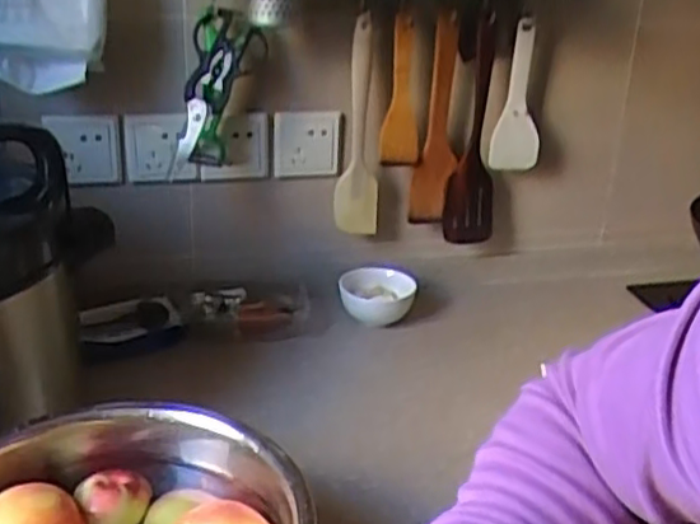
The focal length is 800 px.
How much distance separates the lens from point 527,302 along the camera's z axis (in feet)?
3.692

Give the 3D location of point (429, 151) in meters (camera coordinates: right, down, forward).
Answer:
(0.103, -0.143, 1.038)

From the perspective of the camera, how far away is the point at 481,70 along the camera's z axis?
0.980 metres

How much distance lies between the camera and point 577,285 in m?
1.162

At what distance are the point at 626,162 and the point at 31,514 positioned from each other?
0.912 meters

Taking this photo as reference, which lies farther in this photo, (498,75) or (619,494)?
(498,75)

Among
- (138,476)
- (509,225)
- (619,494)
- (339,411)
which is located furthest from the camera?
(509,225)

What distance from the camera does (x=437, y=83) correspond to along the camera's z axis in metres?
0.977

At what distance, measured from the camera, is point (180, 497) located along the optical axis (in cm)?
63.2

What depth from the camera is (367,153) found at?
1003 mm

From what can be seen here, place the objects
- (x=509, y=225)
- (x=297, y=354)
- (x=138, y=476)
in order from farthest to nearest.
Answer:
(x=509, y=225)
(x=297, y=354)
(x=138, y=476)

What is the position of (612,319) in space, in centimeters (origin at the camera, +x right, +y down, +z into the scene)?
(37.8, 8.3, 114.9)

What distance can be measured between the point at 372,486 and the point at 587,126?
1.991 feet

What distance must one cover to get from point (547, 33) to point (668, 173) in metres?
0.321

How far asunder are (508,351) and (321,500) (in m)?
0.412

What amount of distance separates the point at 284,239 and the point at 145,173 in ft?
0.658

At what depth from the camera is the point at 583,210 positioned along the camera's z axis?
115.9 cm

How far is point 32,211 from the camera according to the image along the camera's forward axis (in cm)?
71.0

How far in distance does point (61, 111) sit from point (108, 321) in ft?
0.854

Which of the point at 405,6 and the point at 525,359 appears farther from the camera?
the point at 525,359

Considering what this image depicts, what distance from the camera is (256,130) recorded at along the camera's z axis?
1.036m

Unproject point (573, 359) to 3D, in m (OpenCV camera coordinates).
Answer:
(0.118, 0.052, 0.423)

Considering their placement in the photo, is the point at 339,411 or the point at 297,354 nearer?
the point at 339,411
